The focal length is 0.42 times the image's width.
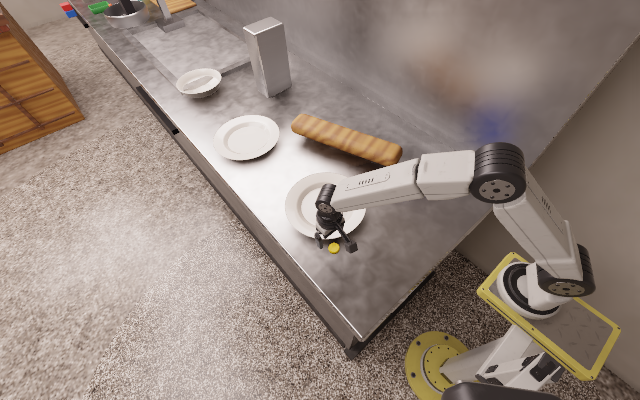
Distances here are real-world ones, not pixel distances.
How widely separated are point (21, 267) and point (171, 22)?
1.932 meters

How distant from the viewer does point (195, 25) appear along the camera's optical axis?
6.243ft

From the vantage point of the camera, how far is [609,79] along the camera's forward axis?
85.6 cm

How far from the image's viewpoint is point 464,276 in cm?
176.3

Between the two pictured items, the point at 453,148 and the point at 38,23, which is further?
the point at 38,23

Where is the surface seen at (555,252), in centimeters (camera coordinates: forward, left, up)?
(49.8, -41.3, -9.2)

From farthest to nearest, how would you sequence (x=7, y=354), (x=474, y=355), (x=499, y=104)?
1. (x=7, y=354)
2. (x=474, y=355)
3. (x=499, y=104)

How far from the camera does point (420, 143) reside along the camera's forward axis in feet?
3.813

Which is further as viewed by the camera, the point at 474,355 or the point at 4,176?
the point at 4,176

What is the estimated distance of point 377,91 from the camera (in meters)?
1.277

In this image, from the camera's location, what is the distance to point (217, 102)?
138.5 centimetres

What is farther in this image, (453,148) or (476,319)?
(476,319)

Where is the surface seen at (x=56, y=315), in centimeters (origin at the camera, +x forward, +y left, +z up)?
(172.6, 160.3, -70.3)

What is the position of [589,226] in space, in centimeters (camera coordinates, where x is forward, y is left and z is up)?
(113.7, -108.0, -10.6)

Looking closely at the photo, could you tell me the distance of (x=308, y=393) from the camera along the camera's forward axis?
1444 millimetres

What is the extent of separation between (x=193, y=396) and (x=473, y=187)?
5.557 ft

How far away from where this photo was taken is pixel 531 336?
2.169 ft

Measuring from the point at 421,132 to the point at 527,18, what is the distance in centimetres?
51.6

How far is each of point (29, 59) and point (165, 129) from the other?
111.4 cm

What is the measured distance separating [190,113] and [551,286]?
4.758 ft

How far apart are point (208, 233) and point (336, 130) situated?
1.359 m

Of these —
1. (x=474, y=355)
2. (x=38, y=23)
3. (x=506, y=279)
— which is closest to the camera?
(x=506, y=279)

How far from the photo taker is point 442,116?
108.6 cm
